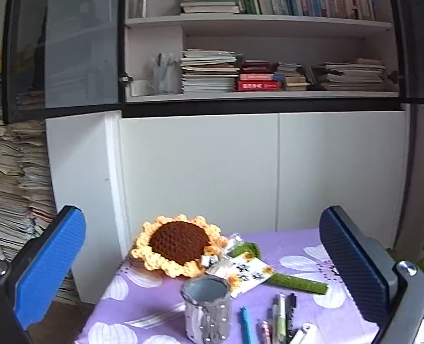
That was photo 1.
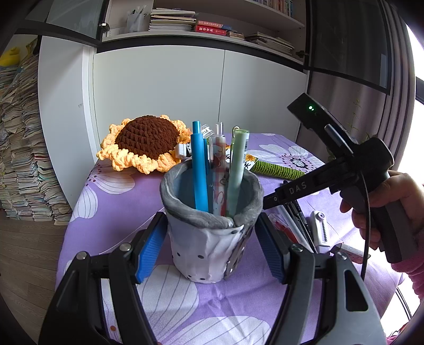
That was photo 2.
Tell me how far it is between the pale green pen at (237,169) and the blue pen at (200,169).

0.026 m

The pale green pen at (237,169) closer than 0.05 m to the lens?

no

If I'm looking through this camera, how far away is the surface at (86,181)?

0.237 m

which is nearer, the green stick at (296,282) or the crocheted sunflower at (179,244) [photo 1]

the green stick

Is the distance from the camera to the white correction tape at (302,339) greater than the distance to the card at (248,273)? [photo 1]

no

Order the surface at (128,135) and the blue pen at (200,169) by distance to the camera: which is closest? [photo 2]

the blue pen at (200,169)

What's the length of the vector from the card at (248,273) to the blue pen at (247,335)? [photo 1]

0.150 m

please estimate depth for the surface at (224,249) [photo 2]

0.095 m

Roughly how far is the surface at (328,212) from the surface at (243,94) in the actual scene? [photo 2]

0.598 m

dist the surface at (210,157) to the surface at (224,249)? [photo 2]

0.065 m

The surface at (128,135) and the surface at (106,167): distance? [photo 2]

0.090 m

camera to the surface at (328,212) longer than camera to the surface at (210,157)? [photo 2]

yes

